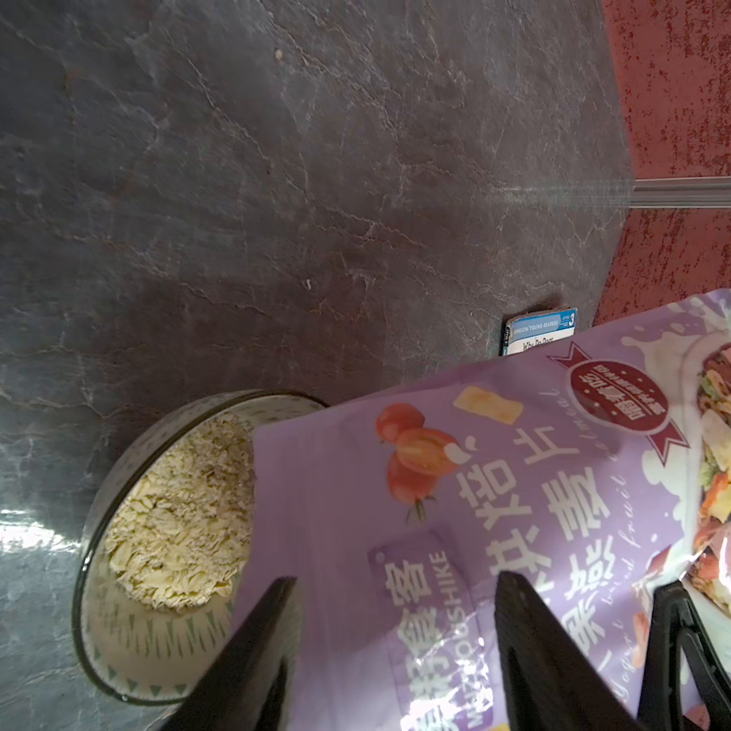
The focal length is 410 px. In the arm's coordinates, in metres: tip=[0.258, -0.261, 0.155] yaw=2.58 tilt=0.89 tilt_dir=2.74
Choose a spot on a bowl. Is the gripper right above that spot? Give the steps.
Bowl: at (145, 650)
Going straight down, the gripper lands at: (191, 443)
Gap right in the image ≈ -0.032 m
Gap up in the image ≈ -0.066 m
Image right, in the arm's axes = (cos(yaw), sin(yaw)) = (cos(2.58), sin(2.58)) = (-0.846, 0.533)
Image up, in the arm's axes = (-sin(yaw), cos(yaw)) = (-0.533, -0.846)
Move = gap right * image right + gap up * image up = -0.032 * (-0.846, 0.533) + (-0.066) * (-0.533, -0.846) = (0.062, 0.039) m
Target = tip + move = (0.258, -0.261) + (0.062, 0.039) = (0.320, -0.222) m
Distance to move = sqrt(0.062^2 + 0.039^2) = 0.073 m
Lined up (within 0.02 m)? 0.073 >= 0.02, so no
